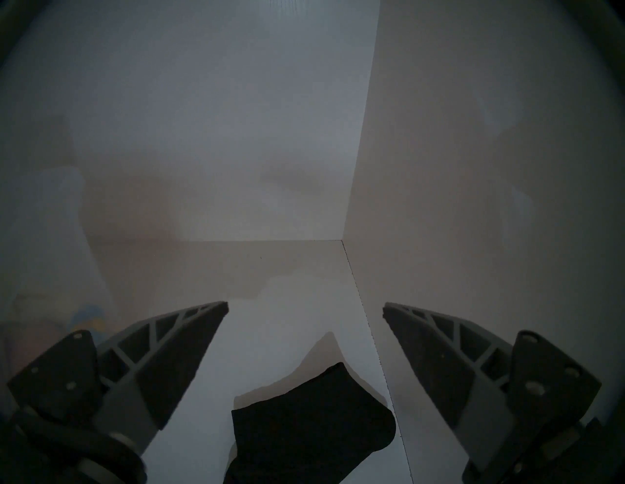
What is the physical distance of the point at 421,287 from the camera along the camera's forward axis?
0.231 metres

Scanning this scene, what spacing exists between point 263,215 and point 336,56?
0.278m

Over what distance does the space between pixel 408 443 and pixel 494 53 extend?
1.226 ft

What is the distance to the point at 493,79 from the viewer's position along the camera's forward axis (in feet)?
0.419

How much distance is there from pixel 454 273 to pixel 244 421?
262 mm

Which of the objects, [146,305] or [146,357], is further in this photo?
[146,305]

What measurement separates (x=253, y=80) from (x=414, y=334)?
35.5cm

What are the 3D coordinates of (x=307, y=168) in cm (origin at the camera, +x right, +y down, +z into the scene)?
(-0.3, -11.7, 39.4)

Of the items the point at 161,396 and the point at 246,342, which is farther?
the point at 246,342

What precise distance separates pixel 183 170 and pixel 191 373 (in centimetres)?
37.2

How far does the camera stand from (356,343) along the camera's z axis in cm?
32.8

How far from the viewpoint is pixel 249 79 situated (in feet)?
0.998

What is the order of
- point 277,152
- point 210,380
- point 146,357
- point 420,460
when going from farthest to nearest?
point 277,152 → point 210,380 → point 420,460 → point 146,357

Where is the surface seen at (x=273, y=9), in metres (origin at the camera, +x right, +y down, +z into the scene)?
(-0.044, -0.289, 0.251)

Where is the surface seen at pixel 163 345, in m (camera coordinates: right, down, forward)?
(-0.044, 0.033, 0.066)

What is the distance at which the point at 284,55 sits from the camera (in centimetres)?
28.9

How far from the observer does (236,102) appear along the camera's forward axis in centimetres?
32.0

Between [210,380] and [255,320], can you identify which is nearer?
[210,380]

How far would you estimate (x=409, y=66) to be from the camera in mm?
221

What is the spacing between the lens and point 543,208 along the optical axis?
0.108 meters

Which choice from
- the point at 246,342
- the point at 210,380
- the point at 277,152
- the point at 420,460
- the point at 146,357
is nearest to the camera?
the point at 146,357

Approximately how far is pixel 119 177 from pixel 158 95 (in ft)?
0.525

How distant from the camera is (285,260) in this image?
1.447 feet
